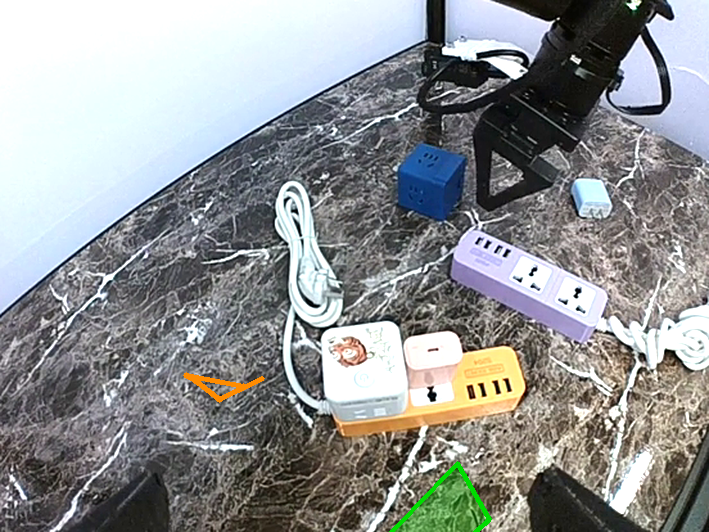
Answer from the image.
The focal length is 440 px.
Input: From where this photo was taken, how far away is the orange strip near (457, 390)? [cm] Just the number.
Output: 33.9
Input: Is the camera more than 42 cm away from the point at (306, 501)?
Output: nope
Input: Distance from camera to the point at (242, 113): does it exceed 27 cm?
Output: yep
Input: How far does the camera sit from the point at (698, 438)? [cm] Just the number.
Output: 30.2
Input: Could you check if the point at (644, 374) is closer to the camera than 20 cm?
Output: nope
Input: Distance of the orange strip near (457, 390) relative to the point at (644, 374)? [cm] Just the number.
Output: 19.6
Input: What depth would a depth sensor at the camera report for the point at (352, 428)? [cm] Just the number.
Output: 33.9
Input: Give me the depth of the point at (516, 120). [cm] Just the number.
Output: 28.3
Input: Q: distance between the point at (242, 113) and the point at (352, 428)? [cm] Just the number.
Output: 51.9
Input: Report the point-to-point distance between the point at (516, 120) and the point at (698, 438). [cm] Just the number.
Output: 33.4
